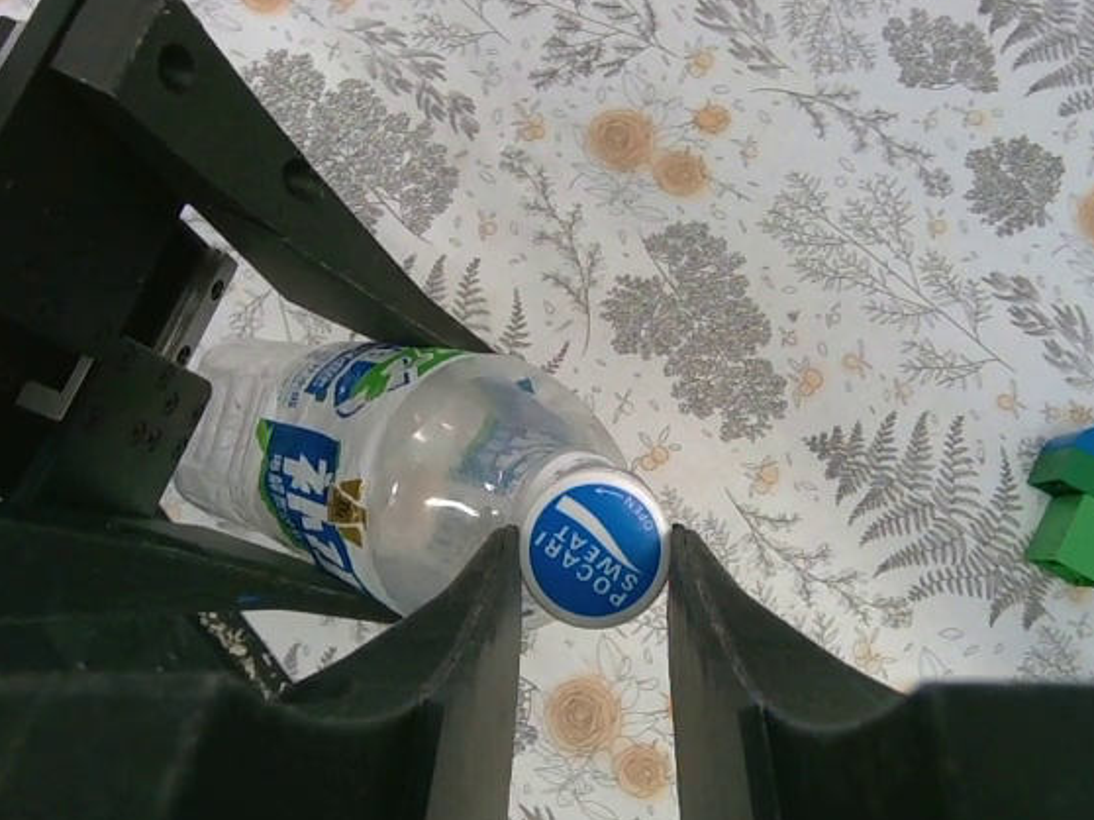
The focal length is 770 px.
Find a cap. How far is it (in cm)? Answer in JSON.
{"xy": [595, 536], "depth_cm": 14.2}
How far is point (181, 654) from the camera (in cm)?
41.9
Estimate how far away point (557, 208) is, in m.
0.446
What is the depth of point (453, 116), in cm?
45.5
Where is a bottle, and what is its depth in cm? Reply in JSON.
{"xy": [377, 458], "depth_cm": 16.7}
